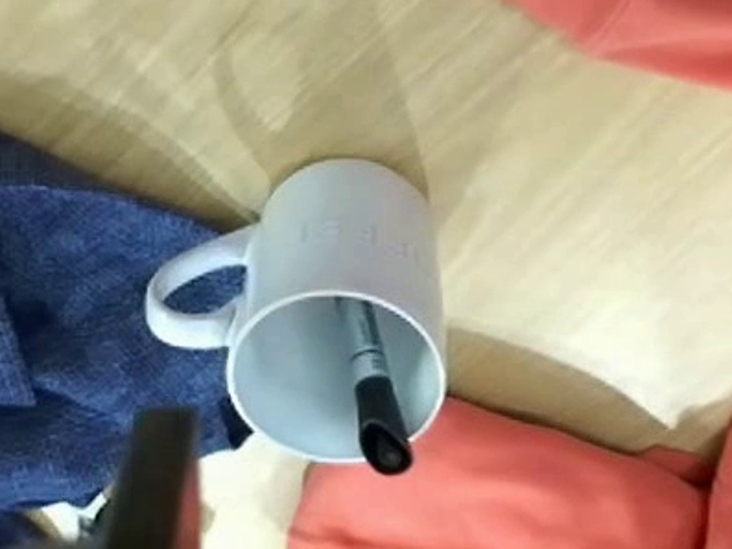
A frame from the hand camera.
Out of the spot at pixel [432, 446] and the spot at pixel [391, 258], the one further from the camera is the spot at pixel [432, 446].
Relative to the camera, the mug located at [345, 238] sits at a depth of 55.4 cm.
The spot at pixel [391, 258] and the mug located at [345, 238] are 2.2 cm apart.
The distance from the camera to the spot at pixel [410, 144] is 63.0 cm.
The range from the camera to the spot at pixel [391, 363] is 58.5 cm.
